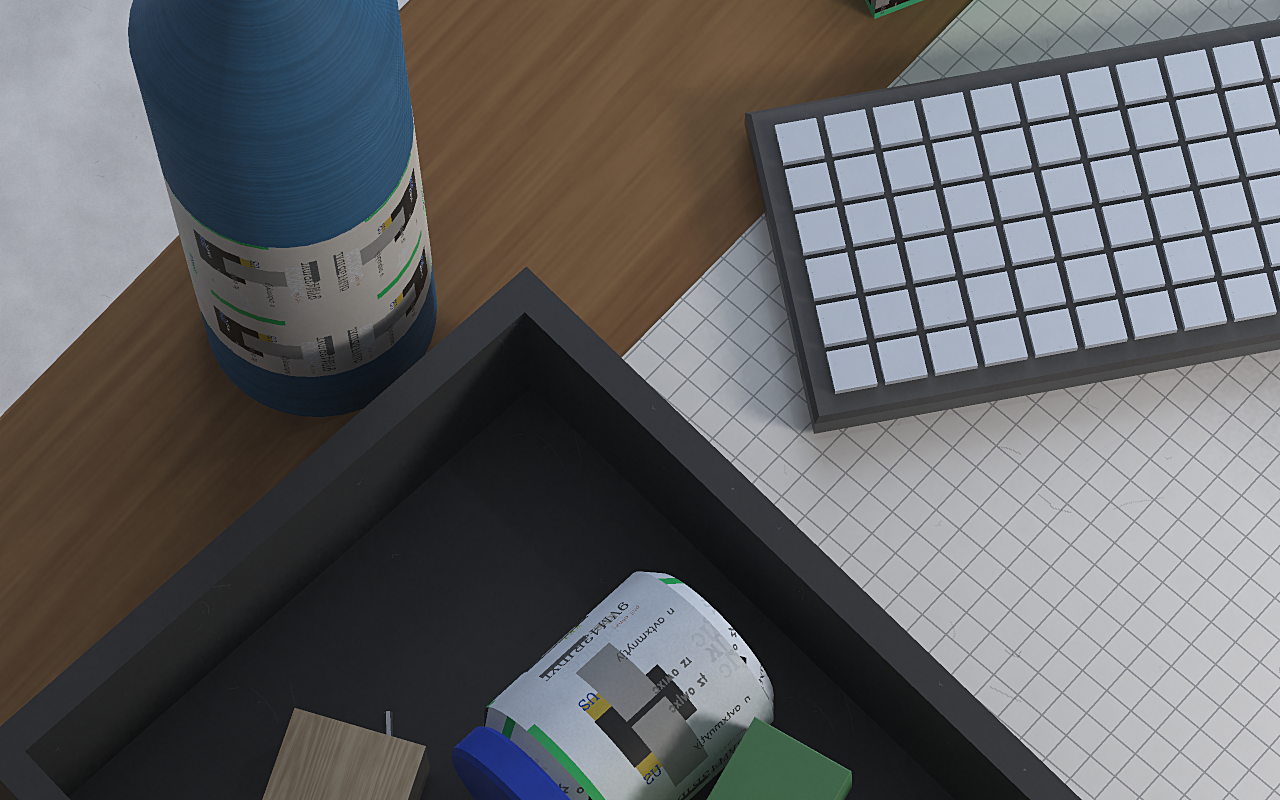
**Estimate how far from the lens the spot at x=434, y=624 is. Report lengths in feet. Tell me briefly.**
Looks like 4.8 ft.

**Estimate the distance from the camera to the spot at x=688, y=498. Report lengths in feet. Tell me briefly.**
That's 4.7 ft.

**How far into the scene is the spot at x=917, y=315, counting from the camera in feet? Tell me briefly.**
The camera is 4.9 ft from the spot at x=917, y=315.

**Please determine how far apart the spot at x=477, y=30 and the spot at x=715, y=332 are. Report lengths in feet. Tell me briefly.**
roughly 0.5 ft

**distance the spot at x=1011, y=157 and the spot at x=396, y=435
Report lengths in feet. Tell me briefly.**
Best guess: 0.9 ft.

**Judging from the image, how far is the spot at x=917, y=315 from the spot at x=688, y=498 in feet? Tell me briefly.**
Roughly 0.4 ft in a straight line.

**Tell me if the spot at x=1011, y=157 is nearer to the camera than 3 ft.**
No.

